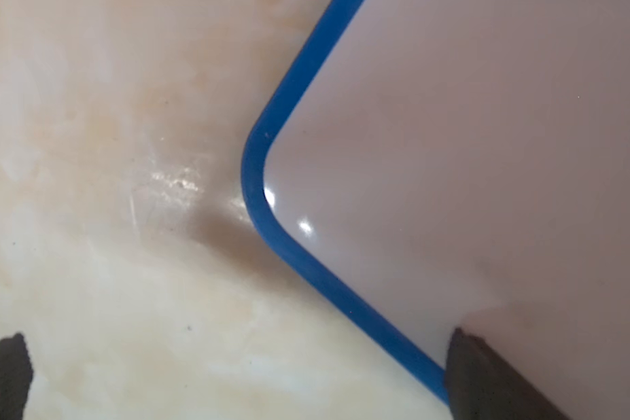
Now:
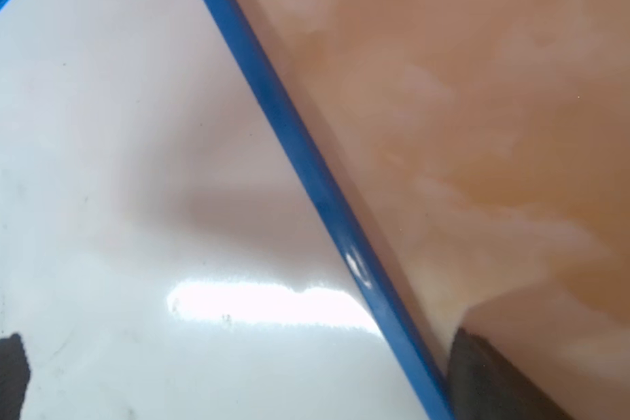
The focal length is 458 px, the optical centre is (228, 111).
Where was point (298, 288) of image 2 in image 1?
out of view
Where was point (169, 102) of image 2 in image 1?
out of view
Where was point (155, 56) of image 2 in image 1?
out of view
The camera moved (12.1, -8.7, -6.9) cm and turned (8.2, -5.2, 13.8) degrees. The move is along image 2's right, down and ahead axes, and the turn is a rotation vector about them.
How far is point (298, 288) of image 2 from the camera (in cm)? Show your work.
Match in image 1: out of view, so can't triangulate
Estimated depth ≈ 11.2 cm
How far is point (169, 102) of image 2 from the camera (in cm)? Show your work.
Match in image 1: out of view, so can't triangulate
Estimated depth ≈ 12.1 cm
